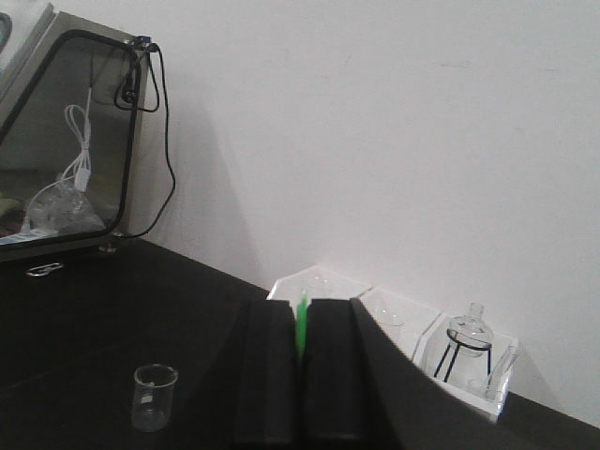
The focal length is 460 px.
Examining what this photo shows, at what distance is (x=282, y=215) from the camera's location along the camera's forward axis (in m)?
1.198

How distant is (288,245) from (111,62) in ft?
2.038

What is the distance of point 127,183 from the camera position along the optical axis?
4.097ft

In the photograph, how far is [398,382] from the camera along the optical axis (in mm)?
81

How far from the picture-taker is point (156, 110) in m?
1.292

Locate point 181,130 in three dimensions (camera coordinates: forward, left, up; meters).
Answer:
(1.338, 0.340, 0.234)

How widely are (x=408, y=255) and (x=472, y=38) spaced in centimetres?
47.5

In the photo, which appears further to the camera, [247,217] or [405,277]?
[247,217]

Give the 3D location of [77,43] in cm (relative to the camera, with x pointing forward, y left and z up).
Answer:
(103.2, 49.0, 37.3)

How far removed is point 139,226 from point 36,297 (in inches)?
20.78

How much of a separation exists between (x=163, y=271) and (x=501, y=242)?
2.676 feet

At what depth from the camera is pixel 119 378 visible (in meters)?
0.739

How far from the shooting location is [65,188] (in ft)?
3.687

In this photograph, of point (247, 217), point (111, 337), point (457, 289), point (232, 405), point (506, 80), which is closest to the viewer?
point (232, 405)

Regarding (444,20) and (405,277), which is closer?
(444,20)

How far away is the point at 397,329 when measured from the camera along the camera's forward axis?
92.5 centimetres

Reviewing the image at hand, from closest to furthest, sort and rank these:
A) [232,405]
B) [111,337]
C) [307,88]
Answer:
1. [232,405]
2. [111,337]
3. [307,88]

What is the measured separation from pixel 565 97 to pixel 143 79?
38.04 inches

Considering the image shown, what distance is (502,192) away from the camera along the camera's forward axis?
3.106 ft

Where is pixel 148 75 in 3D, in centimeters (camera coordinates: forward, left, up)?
(130.4, 42.2, 38.2)

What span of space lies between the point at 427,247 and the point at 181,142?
75.1cm

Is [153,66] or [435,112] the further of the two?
[153,66]

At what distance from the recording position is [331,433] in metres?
0.075
